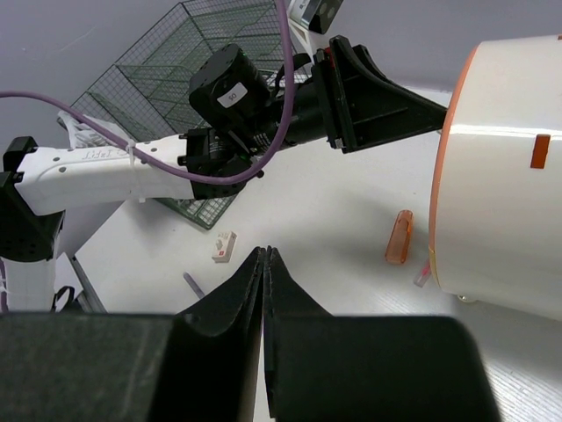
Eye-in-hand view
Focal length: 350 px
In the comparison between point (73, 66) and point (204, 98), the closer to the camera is point (204, 98).
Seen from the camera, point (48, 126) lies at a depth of 762 mm.
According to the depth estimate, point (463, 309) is 406 mm from the camera.
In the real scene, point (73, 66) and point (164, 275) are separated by 511 mm, point to point.
